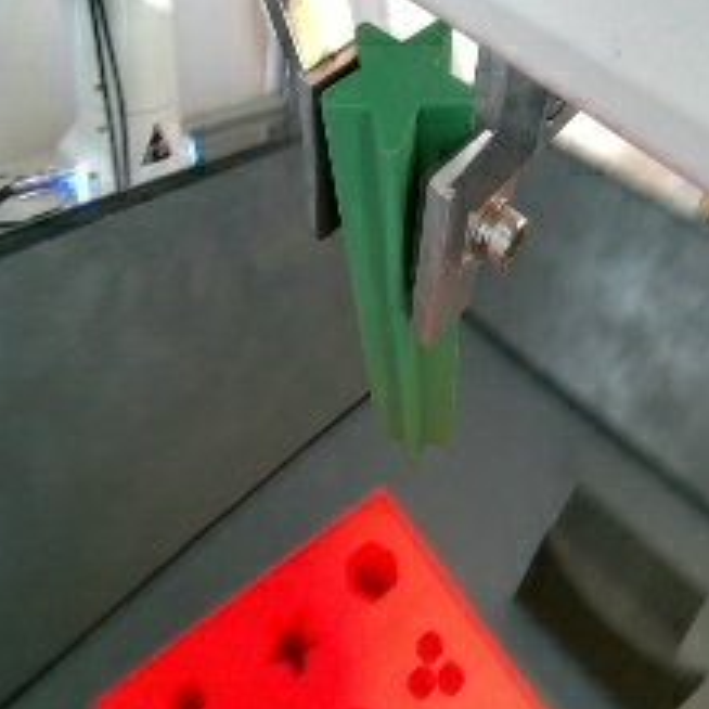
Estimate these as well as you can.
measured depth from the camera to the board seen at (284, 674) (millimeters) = 324
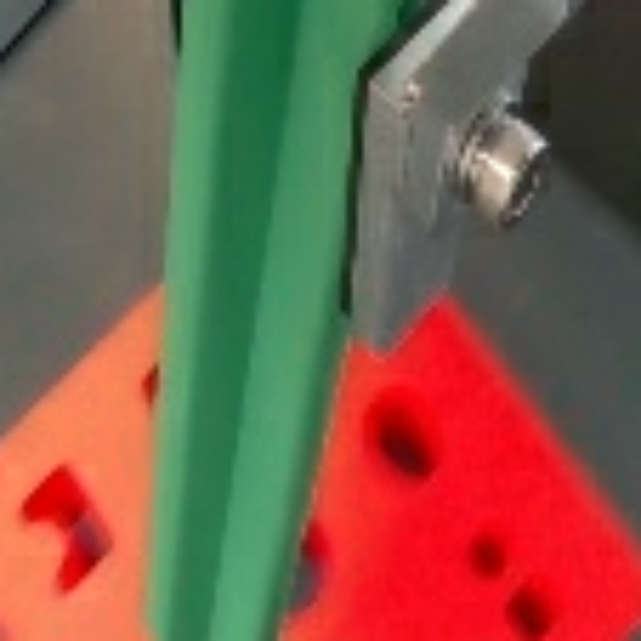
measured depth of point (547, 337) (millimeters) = 467
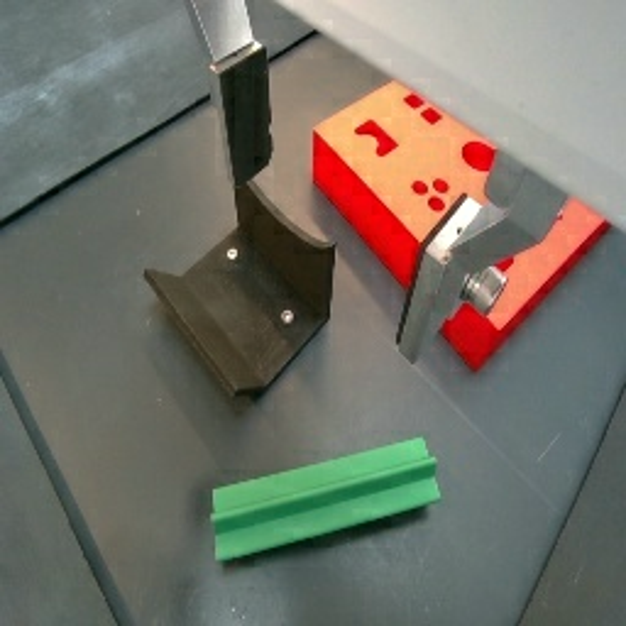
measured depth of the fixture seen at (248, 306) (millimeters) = 340
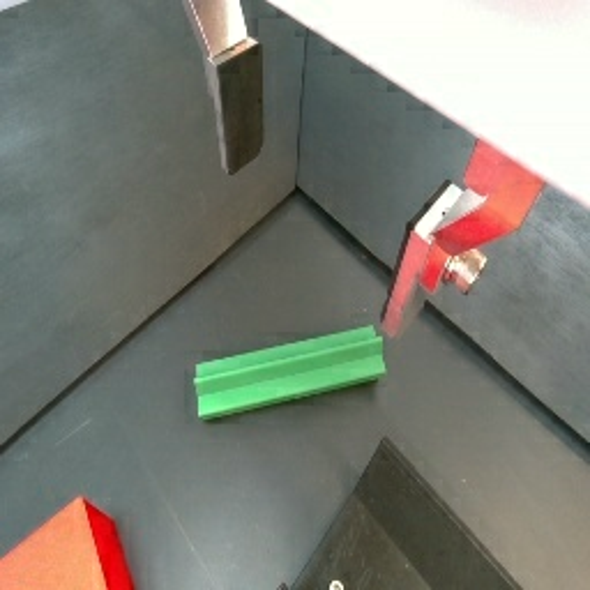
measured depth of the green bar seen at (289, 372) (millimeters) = 286
